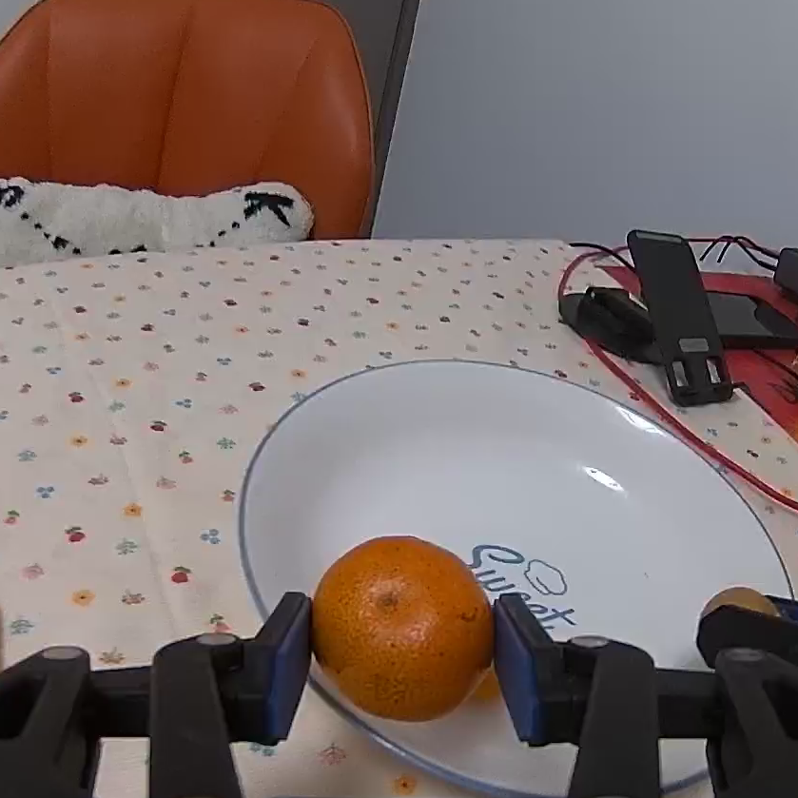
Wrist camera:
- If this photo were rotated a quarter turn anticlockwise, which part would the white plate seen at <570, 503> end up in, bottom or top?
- top
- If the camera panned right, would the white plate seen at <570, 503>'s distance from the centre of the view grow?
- no
